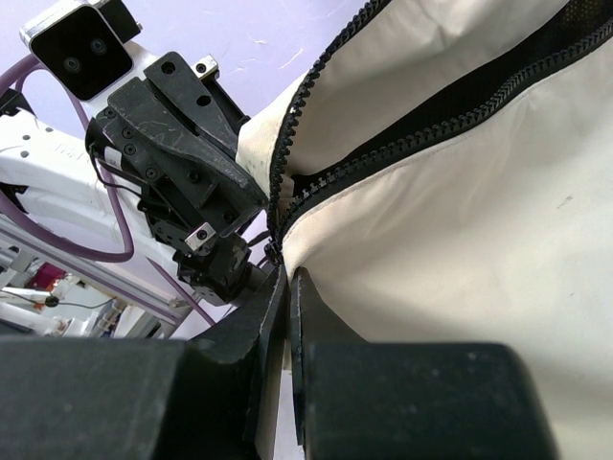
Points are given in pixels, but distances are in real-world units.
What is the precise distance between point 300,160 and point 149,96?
106 millimetres

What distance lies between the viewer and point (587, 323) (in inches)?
6.46

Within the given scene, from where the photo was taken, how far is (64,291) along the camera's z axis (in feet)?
4.008

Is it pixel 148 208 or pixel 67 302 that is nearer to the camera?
pixel 148 208

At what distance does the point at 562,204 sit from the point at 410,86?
0.308 feet

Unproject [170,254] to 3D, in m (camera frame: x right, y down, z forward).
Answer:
(-0.156, 0.021, 0.426)

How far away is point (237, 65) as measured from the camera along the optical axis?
688 millimetres

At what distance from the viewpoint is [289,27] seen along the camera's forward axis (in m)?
0.684

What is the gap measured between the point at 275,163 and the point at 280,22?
0.647 m

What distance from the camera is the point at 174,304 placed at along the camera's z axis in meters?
0.816

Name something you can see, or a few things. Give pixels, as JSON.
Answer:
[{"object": "unjoined dark zipper", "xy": [316, 182]}]

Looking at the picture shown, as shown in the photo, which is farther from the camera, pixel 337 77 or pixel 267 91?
pixel 267 91

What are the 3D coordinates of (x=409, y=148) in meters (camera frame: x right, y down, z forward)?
(0.039, -0.034, 0.144)

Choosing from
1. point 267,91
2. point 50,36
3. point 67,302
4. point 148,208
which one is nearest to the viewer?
point 50,36

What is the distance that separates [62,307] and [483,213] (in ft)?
4.737

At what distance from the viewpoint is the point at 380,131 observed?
6.60 inches

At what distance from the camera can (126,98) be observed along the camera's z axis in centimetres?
20.3

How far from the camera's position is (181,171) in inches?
8.46
